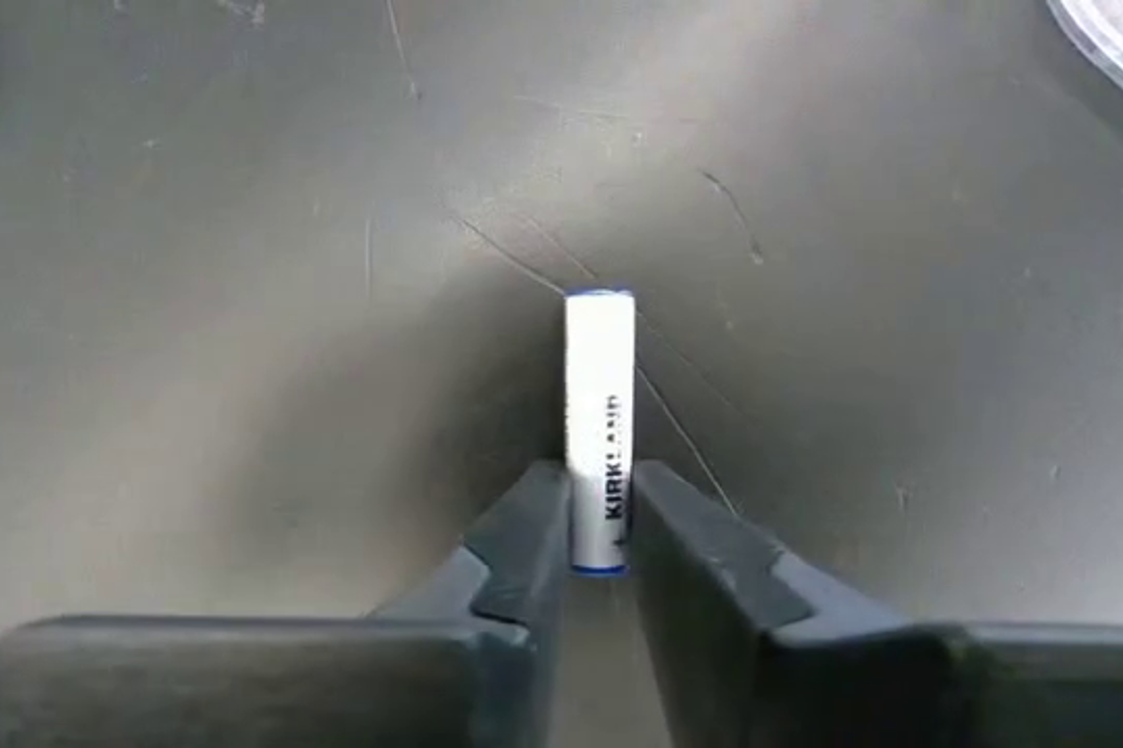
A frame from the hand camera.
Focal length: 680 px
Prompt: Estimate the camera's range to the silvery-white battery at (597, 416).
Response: 9.9 cm

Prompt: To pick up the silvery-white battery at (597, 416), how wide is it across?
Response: 1.0 cm

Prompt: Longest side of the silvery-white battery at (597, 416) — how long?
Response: 4.2 cm

